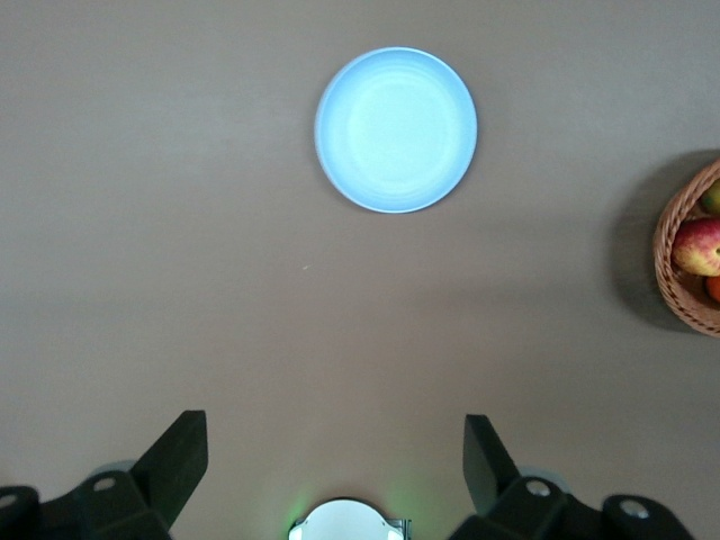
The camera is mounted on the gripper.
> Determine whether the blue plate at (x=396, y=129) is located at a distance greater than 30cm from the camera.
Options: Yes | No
Yes
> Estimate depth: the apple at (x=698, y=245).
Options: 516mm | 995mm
516mm
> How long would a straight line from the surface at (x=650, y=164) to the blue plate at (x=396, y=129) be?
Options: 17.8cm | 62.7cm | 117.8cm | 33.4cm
33.4cm
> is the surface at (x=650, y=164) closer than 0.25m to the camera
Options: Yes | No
No
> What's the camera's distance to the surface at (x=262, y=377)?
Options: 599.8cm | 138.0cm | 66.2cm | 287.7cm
66.2cm
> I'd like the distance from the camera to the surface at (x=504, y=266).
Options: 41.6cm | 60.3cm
60.3cm
